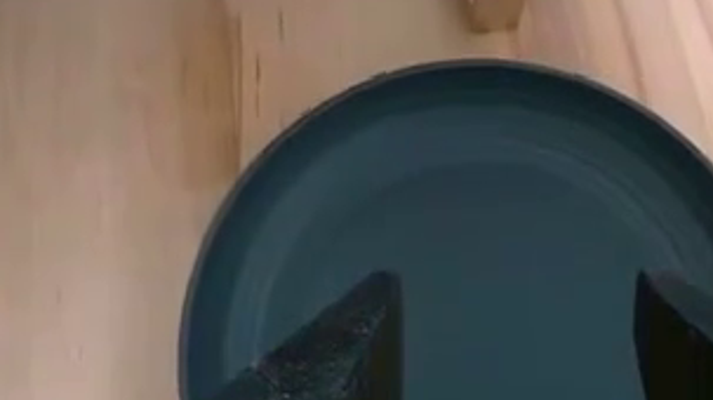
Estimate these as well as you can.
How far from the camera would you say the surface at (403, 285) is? 26.4 cm.
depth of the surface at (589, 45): 30.5 cm.
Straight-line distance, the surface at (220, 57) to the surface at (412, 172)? 9.2 cm.
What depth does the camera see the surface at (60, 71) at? 30.6 cm.
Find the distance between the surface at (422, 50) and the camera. 30.6 cm.
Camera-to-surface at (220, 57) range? 30.7 cm.
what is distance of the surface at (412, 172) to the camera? 27.5 cm.
